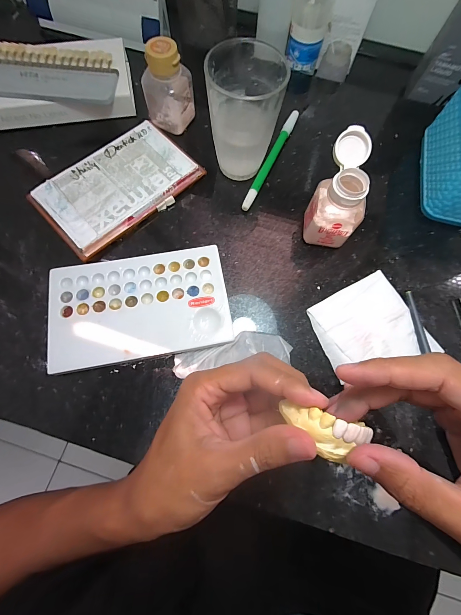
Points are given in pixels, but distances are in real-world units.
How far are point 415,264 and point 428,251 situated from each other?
2.3 cm

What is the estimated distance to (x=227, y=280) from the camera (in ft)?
0.838

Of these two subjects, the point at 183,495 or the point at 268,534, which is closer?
the point at 183,495

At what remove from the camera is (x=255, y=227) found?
0.274m

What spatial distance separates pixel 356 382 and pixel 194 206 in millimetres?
228

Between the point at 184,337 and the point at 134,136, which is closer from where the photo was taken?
the point at 184,337

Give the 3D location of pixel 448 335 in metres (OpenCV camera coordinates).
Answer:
(0.201, 0.026, 0.247)

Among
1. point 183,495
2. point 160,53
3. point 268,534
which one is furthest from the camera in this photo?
point 268,534

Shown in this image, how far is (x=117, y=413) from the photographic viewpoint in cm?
21.9

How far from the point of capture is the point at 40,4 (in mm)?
327

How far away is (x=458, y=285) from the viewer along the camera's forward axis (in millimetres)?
262

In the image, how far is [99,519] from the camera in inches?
6.63

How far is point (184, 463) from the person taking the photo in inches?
6.01

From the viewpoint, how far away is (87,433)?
0.213 m

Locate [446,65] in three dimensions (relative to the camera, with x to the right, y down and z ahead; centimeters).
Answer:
(23.9, -26.8, 29.7)

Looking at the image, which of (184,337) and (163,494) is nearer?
(163,494)

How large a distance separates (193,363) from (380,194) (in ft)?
0.863

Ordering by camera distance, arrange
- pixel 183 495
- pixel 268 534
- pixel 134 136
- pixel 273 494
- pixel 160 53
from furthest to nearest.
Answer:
pixel 268 534 → pixel 134 136 → pixel 160 53 → pixel 273 494 → pixel 183 495

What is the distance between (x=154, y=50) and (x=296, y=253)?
0.739 feet

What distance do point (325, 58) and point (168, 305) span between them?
36.5 cm

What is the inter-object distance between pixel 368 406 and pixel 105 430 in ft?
0.634

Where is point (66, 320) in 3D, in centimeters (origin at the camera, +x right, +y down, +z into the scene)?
(-14.0, 1.1, 22.9)

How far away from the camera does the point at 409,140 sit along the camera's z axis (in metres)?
0.316
